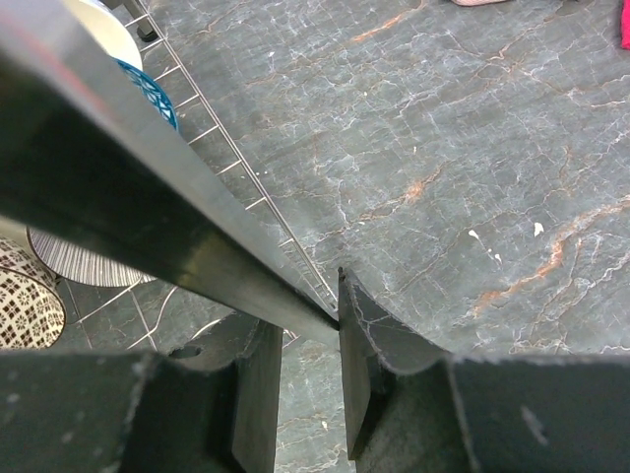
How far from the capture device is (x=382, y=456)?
70mm

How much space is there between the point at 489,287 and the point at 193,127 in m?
0.292

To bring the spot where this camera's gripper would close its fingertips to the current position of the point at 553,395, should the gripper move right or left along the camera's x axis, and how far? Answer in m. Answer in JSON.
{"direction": "right", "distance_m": 0.022}

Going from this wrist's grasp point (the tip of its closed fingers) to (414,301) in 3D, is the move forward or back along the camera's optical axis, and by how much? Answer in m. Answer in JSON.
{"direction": "forward", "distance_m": 0.135}

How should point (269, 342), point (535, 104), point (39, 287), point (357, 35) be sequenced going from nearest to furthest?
point (269, 342)
point (39, 287)
point (535, 104)
point (357, 35)

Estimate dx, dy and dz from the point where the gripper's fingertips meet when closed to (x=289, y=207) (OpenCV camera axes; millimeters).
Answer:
(-19, -42, 173)

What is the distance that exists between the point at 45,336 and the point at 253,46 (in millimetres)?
311

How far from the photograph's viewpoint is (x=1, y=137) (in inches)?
1.25

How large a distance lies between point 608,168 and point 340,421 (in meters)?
0.279

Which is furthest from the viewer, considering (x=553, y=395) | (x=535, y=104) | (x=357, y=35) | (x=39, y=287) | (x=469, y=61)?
(x=357, y=35)

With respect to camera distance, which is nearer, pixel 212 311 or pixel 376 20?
pixel 212 311

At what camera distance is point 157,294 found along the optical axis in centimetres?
31.6

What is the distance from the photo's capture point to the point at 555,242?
282mm

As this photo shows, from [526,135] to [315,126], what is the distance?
0.176 meters

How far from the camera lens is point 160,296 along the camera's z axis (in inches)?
12.38

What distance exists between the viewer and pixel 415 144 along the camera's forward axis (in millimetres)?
324

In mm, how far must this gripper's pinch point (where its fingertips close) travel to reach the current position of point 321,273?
152

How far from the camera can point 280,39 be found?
381mm

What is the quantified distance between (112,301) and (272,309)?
27.9 centimetres

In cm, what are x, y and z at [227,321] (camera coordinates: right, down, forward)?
(-2.2, 2.1, 9.5)

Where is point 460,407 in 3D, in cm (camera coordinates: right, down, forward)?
(1.4, 1.6, 3.6)

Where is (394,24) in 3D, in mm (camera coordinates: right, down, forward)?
(76, -205, 367)

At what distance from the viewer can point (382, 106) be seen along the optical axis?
0.340 meters

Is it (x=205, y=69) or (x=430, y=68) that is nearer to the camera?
(x=430, y=68)

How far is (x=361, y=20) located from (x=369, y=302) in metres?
0.353

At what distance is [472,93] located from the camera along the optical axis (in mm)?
331

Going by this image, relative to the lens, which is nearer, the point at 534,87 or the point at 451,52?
the point at 534,87
